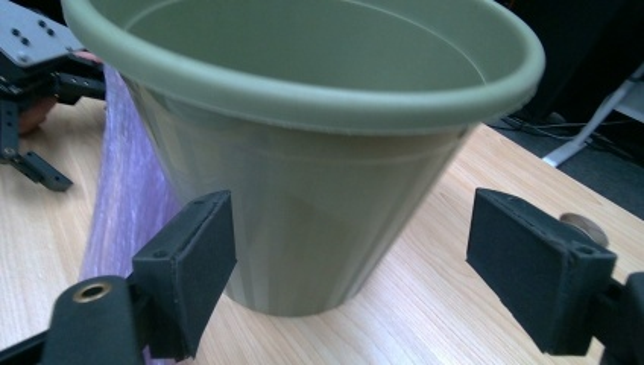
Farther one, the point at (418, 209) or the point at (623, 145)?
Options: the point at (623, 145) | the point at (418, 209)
the point at (623, 145)
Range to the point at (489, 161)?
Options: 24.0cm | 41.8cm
41.8cm
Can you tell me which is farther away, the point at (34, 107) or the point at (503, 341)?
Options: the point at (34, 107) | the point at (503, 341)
the point at (34, 107)
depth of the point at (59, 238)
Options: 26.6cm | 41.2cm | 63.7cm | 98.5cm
26.6cm
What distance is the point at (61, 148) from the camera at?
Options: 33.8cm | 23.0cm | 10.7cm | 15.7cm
33.8cm
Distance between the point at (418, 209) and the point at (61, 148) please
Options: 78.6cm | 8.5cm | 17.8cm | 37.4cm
37.4cm
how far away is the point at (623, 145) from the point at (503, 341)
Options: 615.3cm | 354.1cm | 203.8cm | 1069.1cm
203.8cm
